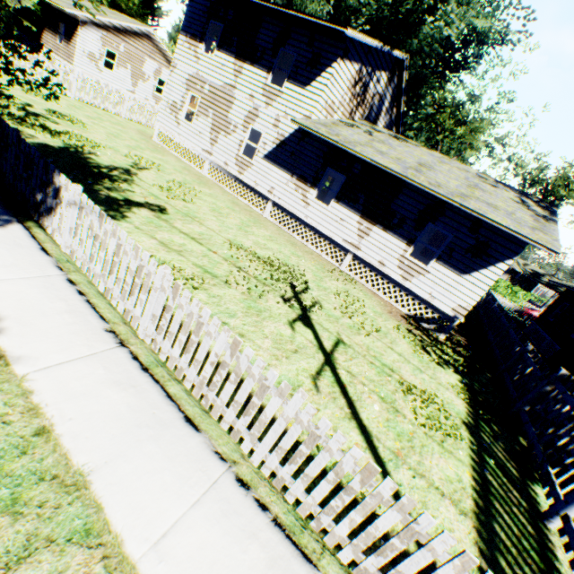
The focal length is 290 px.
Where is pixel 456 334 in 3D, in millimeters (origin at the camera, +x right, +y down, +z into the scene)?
(7810, 2217, 13258)

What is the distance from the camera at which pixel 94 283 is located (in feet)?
16.0

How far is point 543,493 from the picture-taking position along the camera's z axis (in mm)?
5973

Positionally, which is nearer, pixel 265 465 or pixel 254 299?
pixel 265 465

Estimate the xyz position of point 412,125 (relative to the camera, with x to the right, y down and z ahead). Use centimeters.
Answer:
(2622, -3393, 6016)

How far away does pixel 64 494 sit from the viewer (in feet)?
8.15

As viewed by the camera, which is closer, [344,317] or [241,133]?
[344,317]

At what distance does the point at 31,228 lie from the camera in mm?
5289

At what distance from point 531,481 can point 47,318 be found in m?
9.53

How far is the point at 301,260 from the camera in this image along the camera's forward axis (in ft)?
38.6

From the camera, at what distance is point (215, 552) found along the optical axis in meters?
2.63

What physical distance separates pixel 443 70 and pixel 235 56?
26.4m

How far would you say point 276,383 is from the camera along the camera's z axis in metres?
5.03

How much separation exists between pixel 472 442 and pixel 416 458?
7.34 feet

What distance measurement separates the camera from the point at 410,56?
2512cm

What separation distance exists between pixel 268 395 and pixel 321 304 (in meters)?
4.58

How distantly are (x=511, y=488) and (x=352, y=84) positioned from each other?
52.9 feet

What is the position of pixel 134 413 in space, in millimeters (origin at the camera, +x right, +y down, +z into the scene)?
(-1786, 1472, 3352)

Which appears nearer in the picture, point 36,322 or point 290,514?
point 290,514

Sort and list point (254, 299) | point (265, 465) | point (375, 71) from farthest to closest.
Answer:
point (375, 71)
point (254, 299)
point (265, 465)

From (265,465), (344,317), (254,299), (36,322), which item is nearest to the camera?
(265,465)

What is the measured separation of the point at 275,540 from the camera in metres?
2.94

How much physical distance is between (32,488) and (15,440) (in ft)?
1.62
